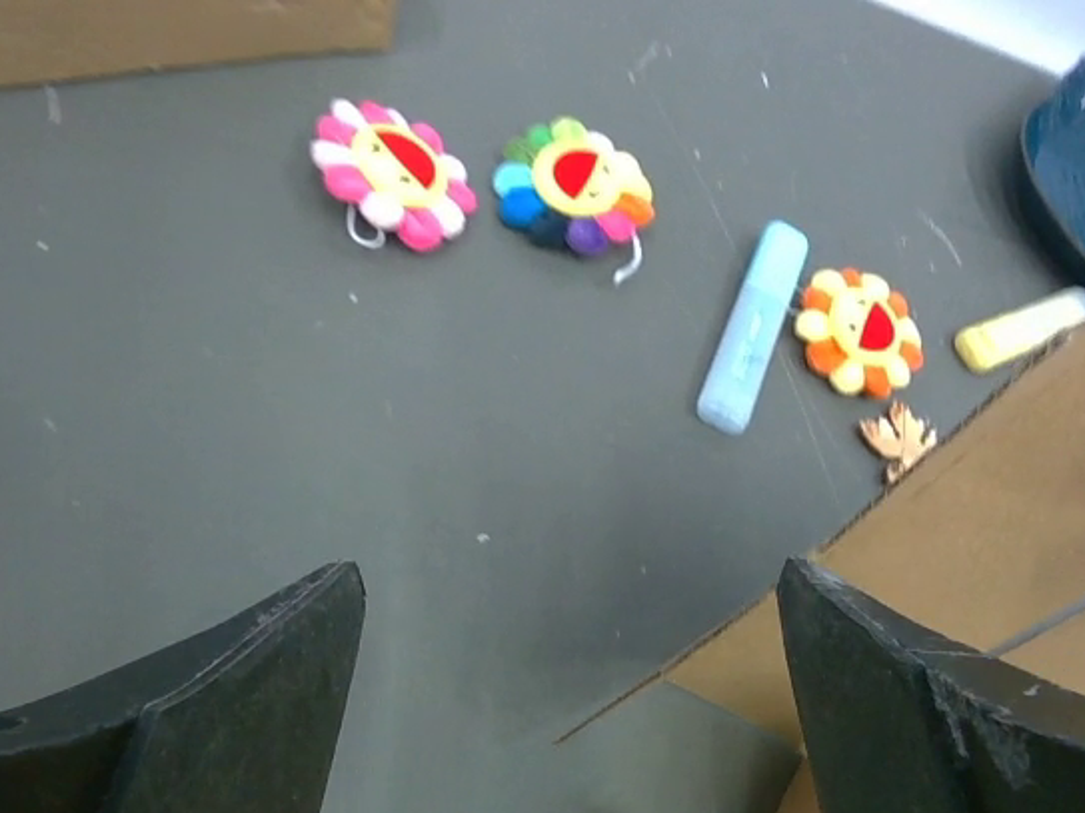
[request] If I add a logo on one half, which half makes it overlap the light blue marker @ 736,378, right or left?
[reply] Right
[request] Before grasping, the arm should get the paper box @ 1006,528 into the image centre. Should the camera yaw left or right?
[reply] Right
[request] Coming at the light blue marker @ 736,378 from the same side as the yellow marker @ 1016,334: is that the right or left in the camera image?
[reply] Right
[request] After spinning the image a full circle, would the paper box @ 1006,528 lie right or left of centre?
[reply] Right
